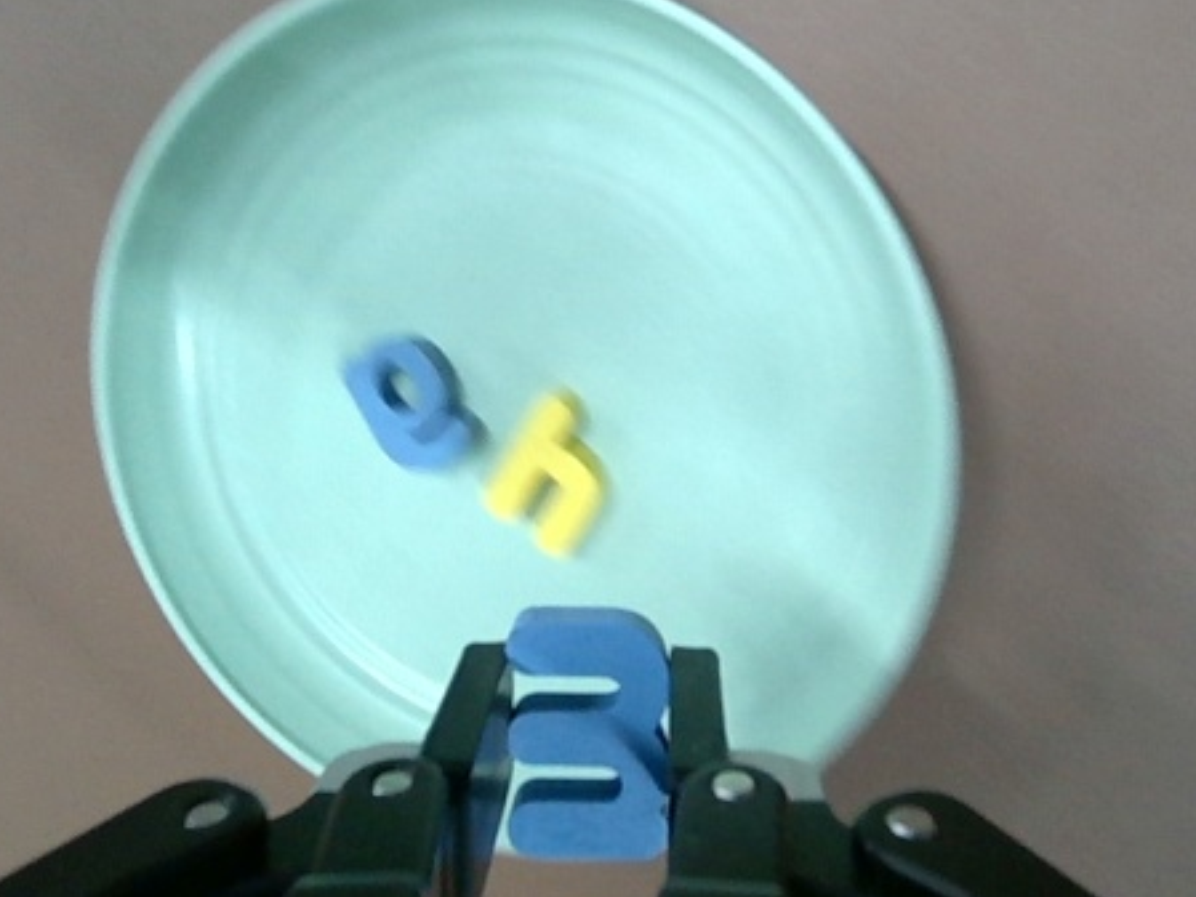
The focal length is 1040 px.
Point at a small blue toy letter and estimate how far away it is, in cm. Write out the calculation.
Position in the image: (406, 387)
Edge pixels: (381, 345), (448, 462)
Size in the image = √((448 − 381)² + (462 − 345)²) = 135 px
Real size ≈ 3.2 cm
Depth = focal length × real size ÷ size in the image = 1040 × 3.2 ÷ 135 = 24.7 cm
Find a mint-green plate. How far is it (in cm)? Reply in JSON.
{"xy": [499, 155], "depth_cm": 23.4}
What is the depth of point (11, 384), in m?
0.29
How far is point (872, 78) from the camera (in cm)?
21.4
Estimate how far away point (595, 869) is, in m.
0.27
